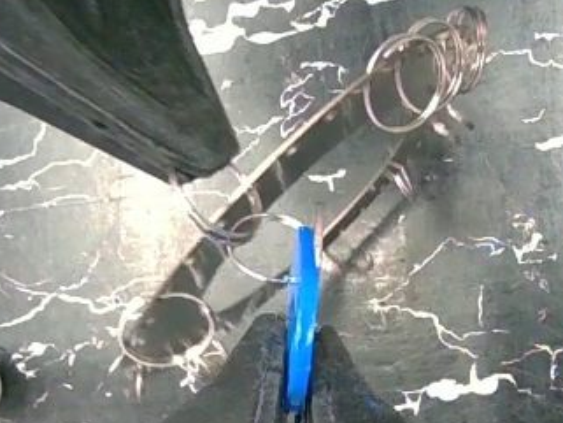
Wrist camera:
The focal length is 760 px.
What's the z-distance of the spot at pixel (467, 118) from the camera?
Roughly 31.0 cm from the viewpoint.
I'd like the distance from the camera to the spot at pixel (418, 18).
About 31.8 cm from the camera.
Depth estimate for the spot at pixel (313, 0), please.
Estimated at 33.2 cm.
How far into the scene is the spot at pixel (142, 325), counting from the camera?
It's 34.9 cm away.
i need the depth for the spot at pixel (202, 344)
Maybe 34.0 cm.
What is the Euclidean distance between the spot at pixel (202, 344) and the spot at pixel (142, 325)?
The distance is about 3.1 cm.
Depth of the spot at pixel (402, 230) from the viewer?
Around 31.5 cm.
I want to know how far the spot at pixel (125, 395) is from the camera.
The depth is 35.1 cm.
